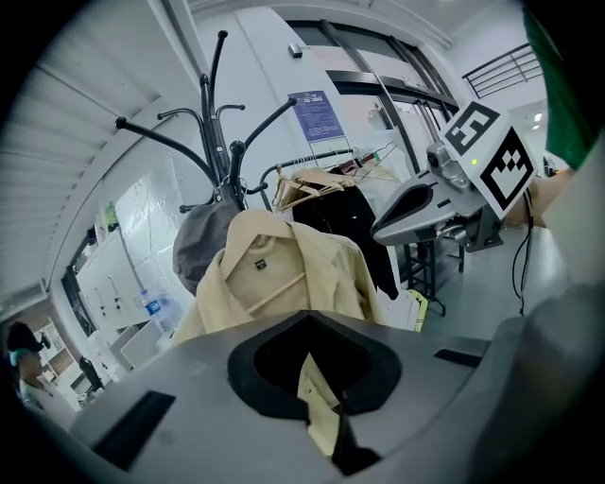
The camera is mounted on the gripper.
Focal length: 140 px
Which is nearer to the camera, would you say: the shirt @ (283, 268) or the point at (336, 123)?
The shirt @ (283, 268).
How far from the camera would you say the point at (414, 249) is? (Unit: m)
The camera is 1.406 metres from the point at (414, 249).
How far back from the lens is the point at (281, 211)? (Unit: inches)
Its depth is about 34.8 inches.
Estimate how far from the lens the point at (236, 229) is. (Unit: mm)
Its depth is about 212 millimetres.
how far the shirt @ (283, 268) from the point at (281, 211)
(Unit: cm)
Looks like 68.2 centimetres.
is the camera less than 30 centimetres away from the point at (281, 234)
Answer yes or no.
Yes
